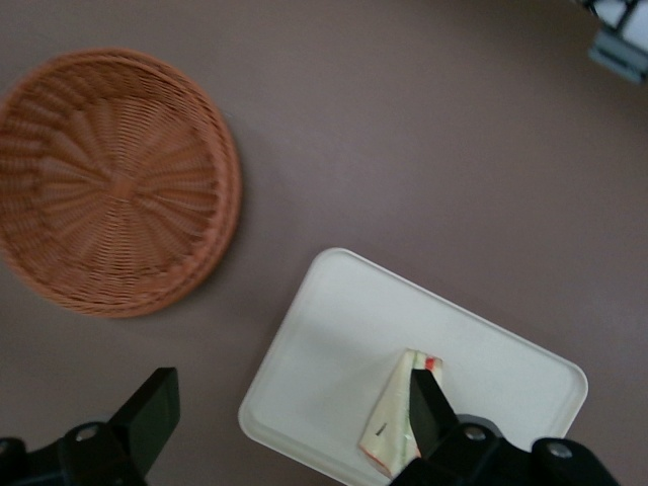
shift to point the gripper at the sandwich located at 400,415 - Right by 10.1cm, down by 19.4cm.
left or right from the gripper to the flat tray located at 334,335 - Right.
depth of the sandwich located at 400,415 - 46.5cm.
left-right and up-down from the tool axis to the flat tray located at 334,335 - Right by 2.4cm, down by 10.9cm.
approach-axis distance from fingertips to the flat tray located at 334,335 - 31.0cm.
